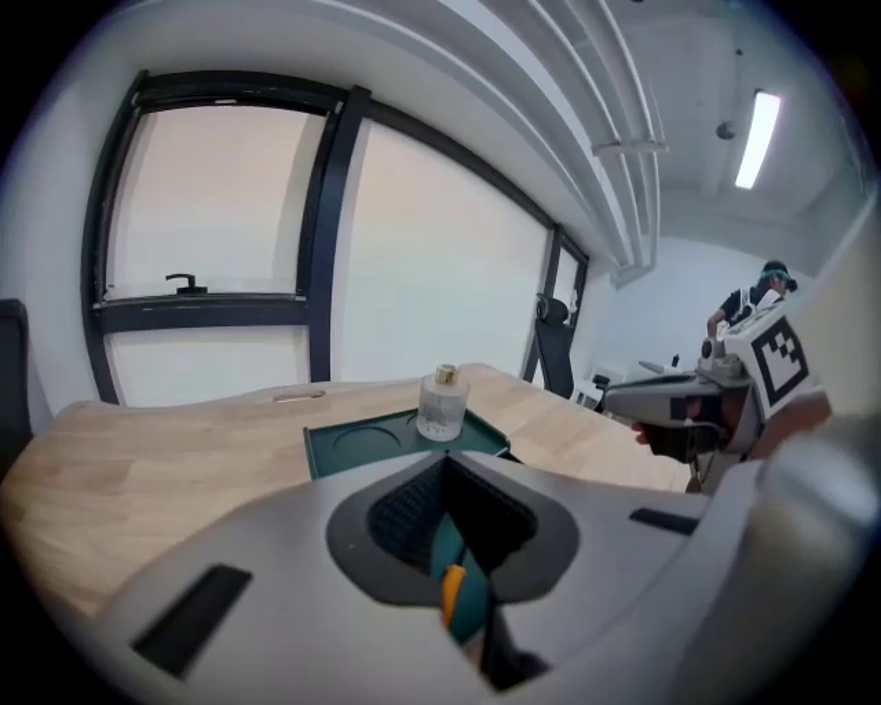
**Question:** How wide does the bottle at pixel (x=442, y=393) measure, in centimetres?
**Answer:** 5.7 centimetres

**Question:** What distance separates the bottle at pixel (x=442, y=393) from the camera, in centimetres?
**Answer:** 24.8 centimetres

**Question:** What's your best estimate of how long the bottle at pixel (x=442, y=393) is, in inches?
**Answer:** 3.8 inches

